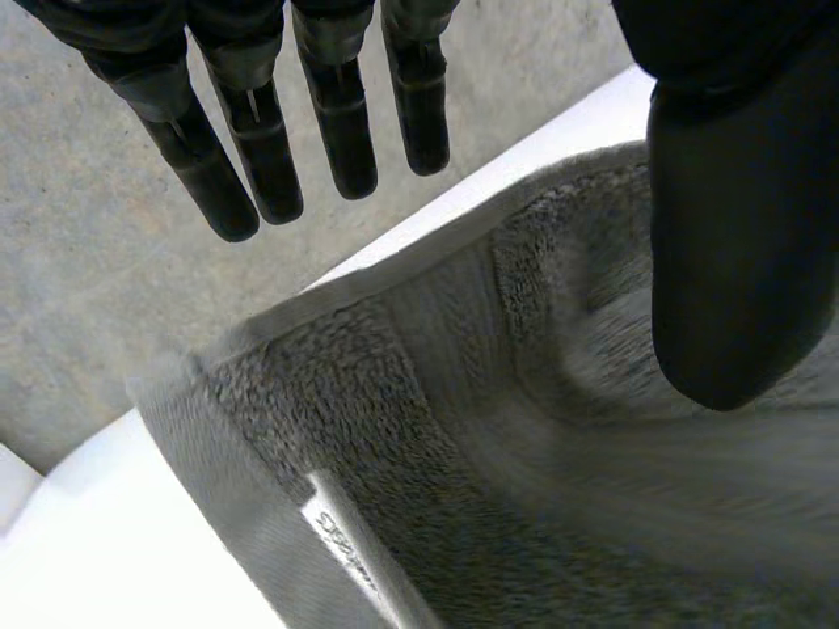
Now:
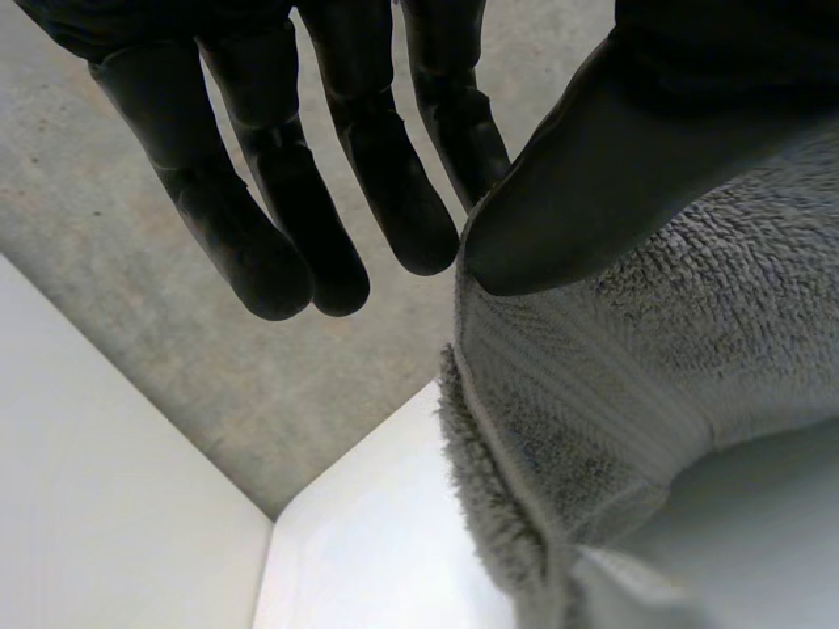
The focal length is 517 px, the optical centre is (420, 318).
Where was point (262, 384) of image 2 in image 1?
[29, 284]
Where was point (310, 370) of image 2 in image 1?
[106, 270]
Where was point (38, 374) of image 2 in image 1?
out of view
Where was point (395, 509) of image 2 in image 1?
[167, 487]
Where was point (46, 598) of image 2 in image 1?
out of view
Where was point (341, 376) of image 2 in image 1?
[155, 284]
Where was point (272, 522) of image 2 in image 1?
[40, 475]
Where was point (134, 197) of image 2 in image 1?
out of view
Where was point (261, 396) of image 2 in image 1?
[27, 301]
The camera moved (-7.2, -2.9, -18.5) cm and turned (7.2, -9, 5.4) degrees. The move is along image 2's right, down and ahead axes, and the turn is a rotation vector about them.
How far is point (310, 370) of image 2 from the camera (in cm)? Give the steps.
Match in image 1: (106, 270)
Lens distortion: small
With the camera's turn undone = (106, 270) rotated by (-7.2, 9, -5.4) degrees = (208, 360)
Shift in x = 208 − 310 = -102 px
Pixels from centre = 208 − 420 = -212 px
Depth = (focal length × move right − pixels from centre × move ahead) ÷ shift = (517 × (-7.2) − (-212) × (-18.5)) ÷ (-102) = (-3722.4 − 3922) ÷ (-102) = -7644.4 ÷ (-102) = 74.9 cm
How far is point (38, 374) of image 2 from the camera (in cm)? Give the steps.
Match in image 1: out of view, so can't triangulate
Depth ≈ 55.5 cm
